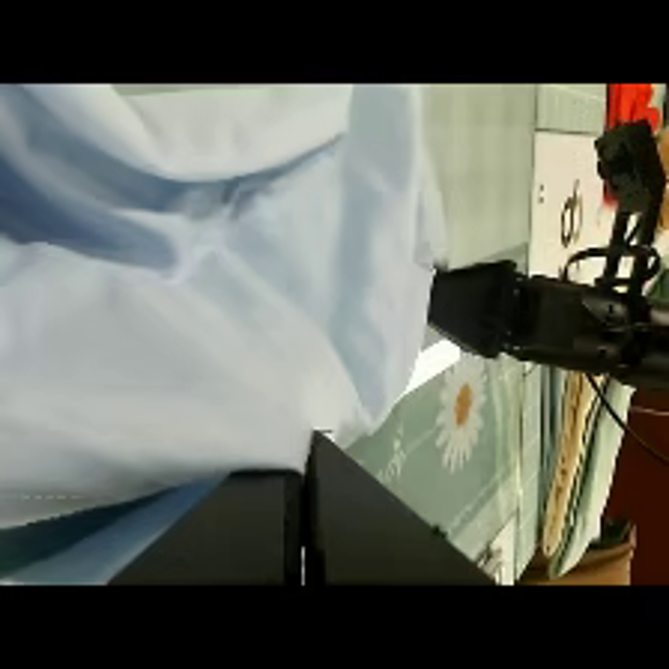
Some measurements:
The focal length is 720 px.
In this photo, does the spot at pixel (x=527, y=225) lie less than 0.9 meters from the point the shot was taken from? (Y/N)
Y
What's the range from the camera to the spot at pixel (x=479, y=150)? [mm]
607 millimeters
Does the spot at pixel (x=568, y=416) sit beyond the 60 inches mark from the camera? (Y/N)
N
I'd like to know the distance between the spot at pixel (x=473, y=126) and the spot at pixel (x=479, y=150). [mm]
23 millimeters
